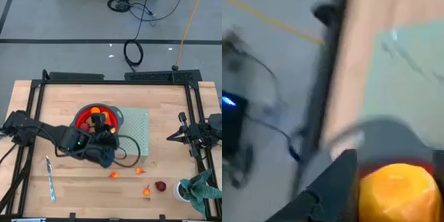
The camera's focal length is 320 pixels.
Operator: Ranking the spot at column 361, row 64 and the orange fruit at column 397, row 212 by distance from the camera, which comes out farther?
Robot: the spot at column 361, row 64
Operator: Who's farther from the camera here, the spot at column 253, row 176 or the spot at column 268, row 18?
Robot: the spot at column 268, row 18
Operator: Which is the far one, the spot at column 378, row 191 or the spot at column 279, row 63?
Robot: the spot at column 279, row 63
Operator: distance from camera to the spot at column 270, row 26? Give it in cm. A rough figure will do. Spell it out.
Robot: three hundred centimetres
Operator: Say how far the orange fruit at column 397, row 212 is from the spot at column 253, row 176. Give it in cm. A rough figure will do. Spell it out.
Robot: two hundred fifty-one centimetres
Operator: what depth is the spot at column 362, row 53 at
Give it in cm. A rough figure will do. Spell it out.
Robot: fifty-nine centimetres
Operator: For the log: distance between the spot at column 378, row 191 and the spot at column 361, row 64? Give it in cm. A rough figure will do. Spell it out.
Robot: fifty-one centimetres
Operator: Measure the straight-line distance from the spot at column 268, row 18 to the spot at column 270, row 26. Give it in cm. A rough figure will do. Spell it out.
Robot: twelve centimetres
